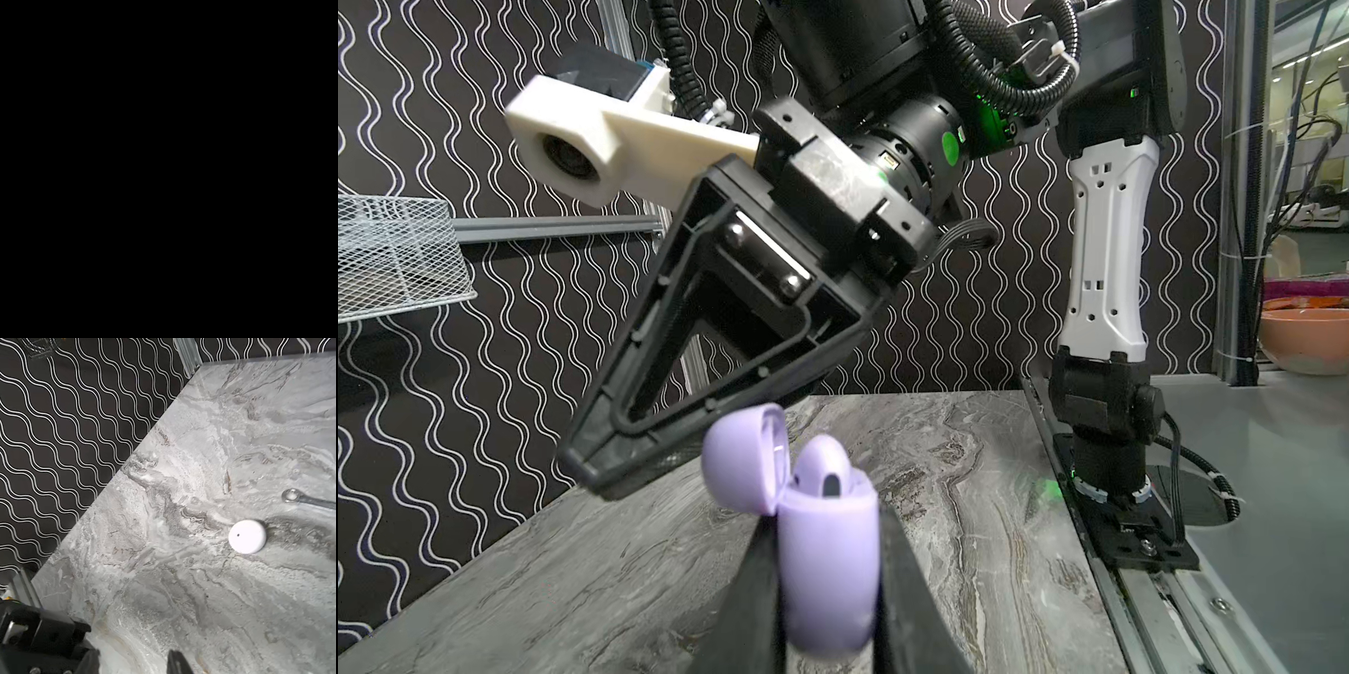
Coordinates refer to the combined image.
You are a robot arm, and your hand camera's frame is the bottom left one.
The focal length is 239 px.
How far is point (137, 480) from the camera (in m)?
0.566
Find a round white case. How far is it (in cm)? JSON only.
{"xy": [247, 536], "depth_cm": 33.9}
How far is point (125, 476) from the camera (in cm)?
60.1
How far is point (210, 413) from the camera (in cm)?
54.0
